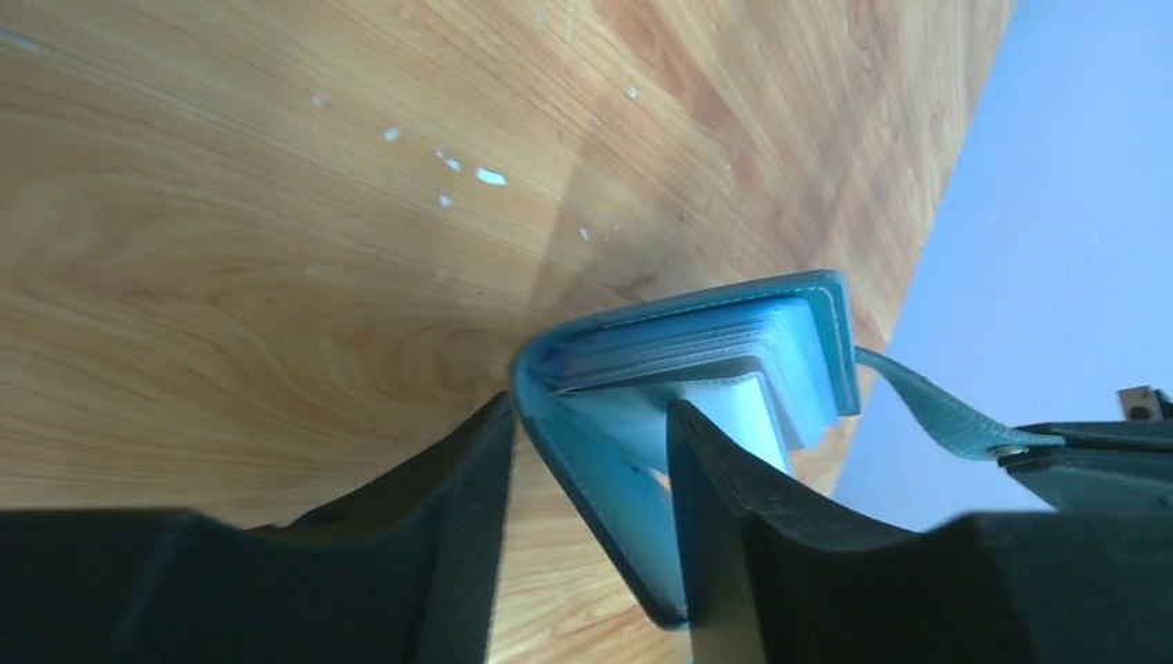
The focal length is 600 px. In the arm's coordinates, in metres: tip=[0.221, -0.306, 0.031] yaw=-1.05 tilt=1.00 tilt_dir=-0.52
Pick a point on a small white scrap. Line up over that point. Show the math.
Small white scrap: pixel (494, 179)
Spot straight below the gripper: (594, 412)
Gap right in the picture ~ -0.008 m
Gap up in the picture ~ 0.055 m
Picture right, in the arm's axes = (cos(yaw), sin(yaw)) = (cos(-1.05), sin(-1.05)) = (0.498, -0.867)
Picture up, in the arm's axes = (-sin(yaw), cos(yaw)) = (0.867, 0.498)
Move = gap right * picture right + gap up * picture up = -0.008 * (0.498, -0.867) + 0.055 * (0.867, 0.498) = (0.044, 0.034) m
Goal = tip + move = (0.221, -0.306) + (0.044, 0.034) = (0.265, -0.272) m
Distance to move = sqrt(0.044**2 + 0.034**2) = 0.056 m
Lined up before moving (within 0.02 m)? 0.056 >= 0.02, so no
